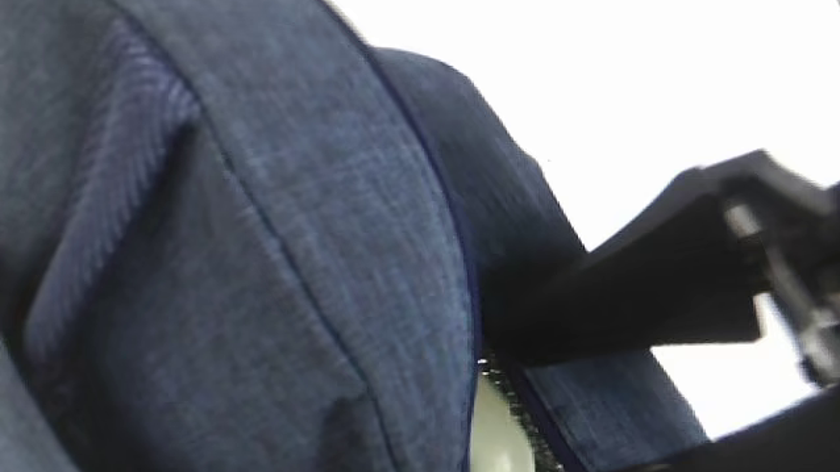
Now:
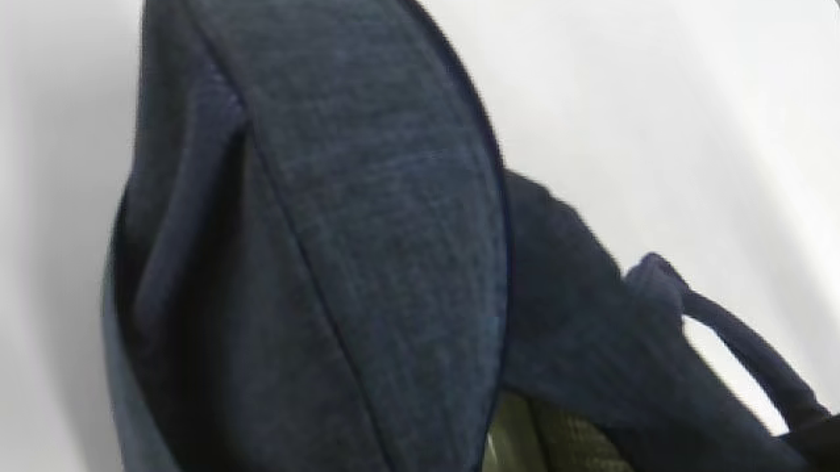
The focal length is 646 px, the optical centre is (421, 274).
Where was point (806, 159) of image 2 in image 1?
[808, 156]
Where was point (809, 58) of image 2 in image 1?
[812, 61]
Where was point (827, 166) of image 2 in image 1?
[829, 164]
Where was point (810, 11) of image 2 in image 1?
[814, 17]
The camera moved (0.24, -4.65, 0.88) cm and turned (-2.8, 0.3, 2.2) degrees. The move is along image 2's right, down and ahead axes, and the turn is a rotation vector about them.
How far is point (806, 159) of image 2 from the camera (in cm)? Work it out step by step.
Match in image 1: (808, 156)
Lens distortion: small
Without the rotation = (808, 156) rotated by (2.8, -0.3, -2.2) degrees = (802, 109)
Parallax in y = 109 − 159 = -50 px
Pixels from centre = 109 − 274 = -165 px
Depth = (focal length × move down − pixels from centre × move ahead) / parallax = (646 × (-4.65) − (-165) × 0.88) / (-50) = (-3003.9 − (-145.2)) / (-50) = -2858.7 / (-50) = 57.2 cm
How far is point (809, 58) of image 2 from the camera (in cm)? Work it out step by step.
Match in image 1: (812, 61)
Lens distortion: small
Without the rotation = (812, 61) rotated by (2.8, -0.3, -2.2) degrees = (805, 11)
Parallax in y = 11 − 58 = -47 px
Pixels from centre = 11 − 274 = -263 px
Depth = (focal length × move down − pixels from centre × move ahead) / parallax = (646 × (-4.65) − (-263) × 0.88) / (-47) = (-3003.9 − (-231.44)) / (-47) = -2772.46 / (-47) = 59.0 cm
